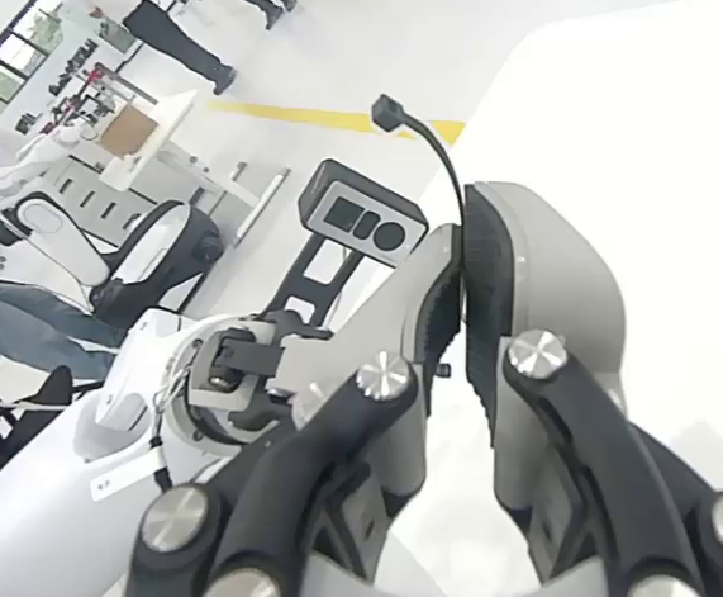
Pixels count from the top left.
proximity winner the spot at pixel <62, 488> vs the spot at pixel <152, 297>: the spot at pixel <62, 488>
the spot at pixel <196, 247> observed depth: 3.0 m
distance camera to the spot at pixel <445, 511>: 0.5 m
